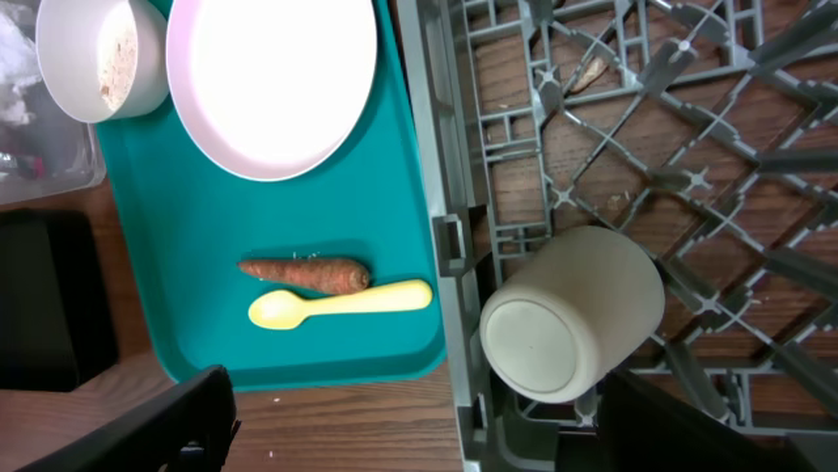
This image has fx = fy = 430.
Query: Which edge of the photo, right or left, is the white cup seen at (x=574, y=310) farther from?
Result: left
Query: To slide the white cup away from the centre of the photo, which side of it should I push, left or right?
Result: left
